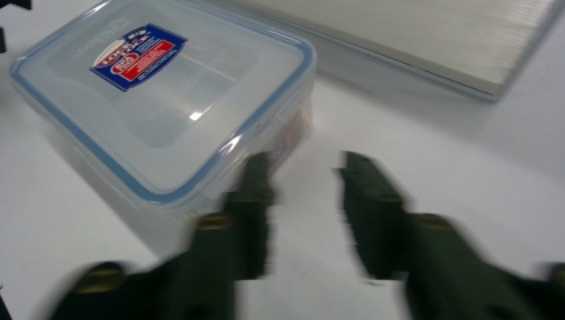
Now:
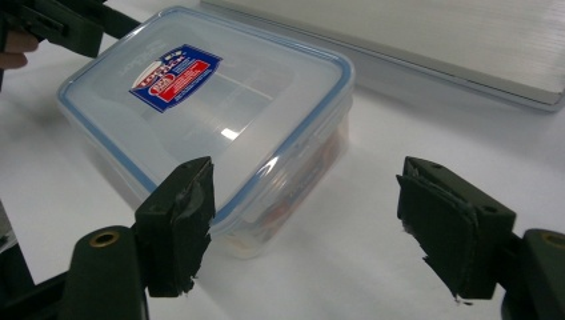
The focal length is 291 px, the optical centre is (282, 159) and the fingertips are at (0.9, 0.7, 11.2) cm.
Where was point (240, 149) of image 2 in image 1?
[203, 128]
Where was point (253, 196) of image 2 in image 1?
[215, 173]
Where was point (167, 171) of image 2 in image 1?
[129, 149]
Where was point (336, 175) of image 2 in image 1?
[300, 156]
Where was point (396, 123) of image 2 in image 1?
[357, 109]
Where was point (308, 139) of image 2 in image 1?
[270, 119]
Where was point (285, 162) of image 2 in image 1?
[247, 140]
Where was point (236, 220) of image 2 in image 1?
[198, 196]
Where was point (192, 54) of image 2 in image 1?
[157, 33]
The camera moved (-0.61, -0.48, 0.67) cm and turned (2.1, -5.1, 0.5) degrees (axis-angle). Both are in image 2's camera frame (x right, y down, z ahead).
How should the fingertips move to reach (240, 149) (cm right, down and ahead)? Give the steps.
Match in image 1: (203, 128)
Lens distortion: small
With the camera's turn undone = (203, 128) rotated by (-2.1, 5.1, -0.5) degrees = (230, 140)
Disparity in x = 230 - 240 = -10 px
Pixels from centre = 230 - 282 = -52 px
Depth = (focal length * move right - pixels from centre * move ahead) / disparity = (291 * (-0.61) - (-52) * 0.67) / (-10) = (-177.51 - (-34.84)) / (-10) = -142.67 / (-10) = 14.3 cm
Right of the camera = (x - centre x) * depth / focal length = (240 - 282) * 14.3 / 291 = -2.1 cm
Down from the camera = (y - centre y) * depth / focal length = (149 - 159) * 14.3 / 291 = -0.5 cm
Offset = (right, down, depth) - fingertips = (-2.1, -0.5, 14.3) - (0.9, 0.7, 11.2) = (-3.0, -1.2, 3.1) cm
If I closed now, would that point be between the fingertips? no
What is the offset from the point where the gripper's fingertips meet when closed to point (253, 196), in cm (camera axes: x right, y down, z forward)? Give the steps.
Match in image 1: (215, 173)
Lens distortion: small
With the camera's turn undone = (215, 173) rotated by (-2.1, 5.1, -0.5) degrees = (242, 184)
Disparity in y = 184 - 196 = -12 px
Pixels from centre = 184 - 159 = 25 px
Depth = (focal length * move down - pixels from centre * move ahead) / disparity = (291 * (-0.48) - 25 * 0.67) / (-12) = (-139.68 - 16.75) / (-12) = -156.43 / (-12) = 13.0 cm
Right of the camera = (x - centre x) * depth / focal length = (253 - 282) * 13.0 / 291 = -1.3 cm
Down from the camera = (y - centre y) * depth / focal length = (196 - 159) * 13.0 / 291 = 1.7 cm
Offset = (right, down, depth) - fingertips = (-1.3, 1.7, 13.0) - (0.9, 0.7, 11.2) = (-2.2, 1.0, 1.8) cm
If I closed now, would that point be between the fingertips? maybe
